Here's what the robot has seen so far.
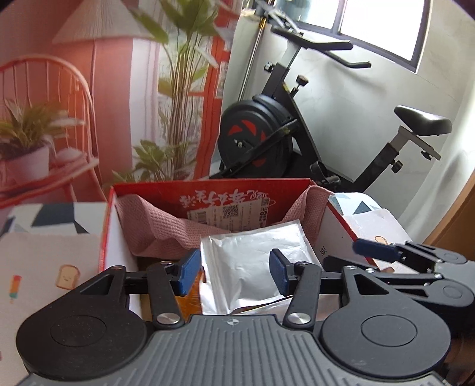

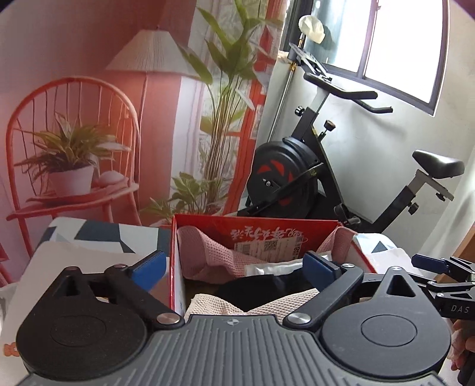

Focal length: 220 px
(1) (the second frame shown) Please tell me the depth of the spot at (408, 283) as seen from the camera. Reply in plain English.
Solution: The distance from the camera to the spot at (408, 283) is 2.8 inches.
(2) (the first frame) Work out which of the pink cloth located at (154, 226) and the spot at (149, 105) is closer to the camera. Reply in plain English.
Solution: Of the two, the pink cloth located at (154, 226) and the spot at (149, 105), the one nearest the camera is the pink cloth located at (154, 226).
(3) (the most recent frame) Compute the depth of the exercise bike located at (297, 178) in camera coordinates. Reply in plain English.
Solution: The range from the camera to the exercise bike located at (297, 178) is 41.5 inches.
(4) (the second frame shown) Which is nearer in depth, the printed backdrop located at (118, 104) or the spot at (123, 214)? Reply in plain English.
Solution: Of the printed backdrop located at (118, 104) and the spot at (123, 214), the lower depth value goes to the printed backdrop located at (118, 104).
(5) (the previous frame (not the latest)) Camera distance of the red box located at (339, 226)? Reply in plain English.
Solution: Measured from the camera, the red box located at (339, 226) is 11.5 inches away.
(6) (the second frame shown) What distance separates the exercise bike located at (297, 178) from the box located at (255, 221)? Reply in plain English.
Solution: The estimated distance from the box located at (255, 221) to the exercise bike located at (297, 178) is 30.2 inches.
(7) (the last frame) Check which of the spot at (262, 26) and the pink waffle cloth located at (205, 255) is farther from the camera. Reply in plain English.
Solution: Of the two, the spot at (262, 26) and the pink waffle cloth located at (205, 255), the farther is the spot at (262, 26).
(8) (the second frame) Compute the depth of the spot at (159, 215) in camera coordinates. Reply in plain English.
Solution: Looking through the camera, the spot at (159, 215) is about 31.0 inches away.
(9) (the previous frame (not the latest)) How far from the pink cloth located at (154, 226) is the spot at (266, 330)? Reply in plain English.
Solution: The direct distance between the spot at (266, 330) and the pink cloth located at (154, 226) works out to 9.1 inches.
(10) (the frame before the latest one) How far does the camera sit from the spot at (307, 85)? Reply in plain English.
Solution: The spot at (307, 85) has a depth from the camera of 41.4 inches.
